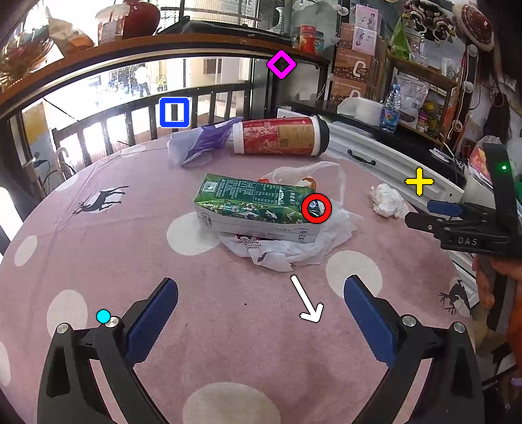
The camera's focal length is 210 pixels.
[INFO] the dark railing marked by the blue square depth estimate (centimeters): 103.2
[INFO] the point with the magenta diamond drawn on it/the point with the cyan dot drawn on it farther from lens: point with the magenta diamond drawn on it
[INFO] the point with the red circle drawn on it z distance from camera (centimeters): 18.6
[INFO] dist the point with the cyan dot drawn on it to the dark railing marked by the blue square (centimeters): 117.8
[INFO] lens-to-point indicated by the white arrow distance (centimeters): 16.0
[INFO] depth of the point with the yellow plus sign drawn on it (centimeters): 53.1
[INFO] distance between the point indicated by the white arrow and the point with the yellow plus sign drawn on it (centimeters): 62.9
